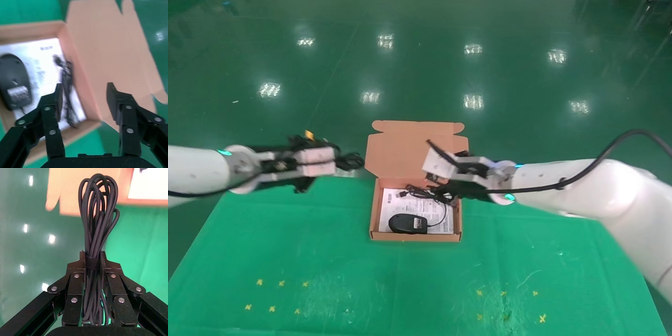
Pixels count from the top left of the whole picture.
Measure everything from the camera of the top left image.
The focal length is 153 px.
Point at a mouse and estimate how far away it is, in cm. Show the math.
Location: (13, 84)
Endpoints: (6, 54), (20, 109)
Span in pixels = √((20 − 6)² + (109 − 54)²) = 57 px
Real span ≈ 10.5 cm
Depth = focal length × real span ÷ span in pixels = 153 × 10.5 ÷ 57 = 28.2 cm
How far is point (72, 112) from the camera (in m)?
0.336
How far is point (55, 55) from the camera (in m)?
0.349
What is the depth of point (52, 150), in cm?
8.2
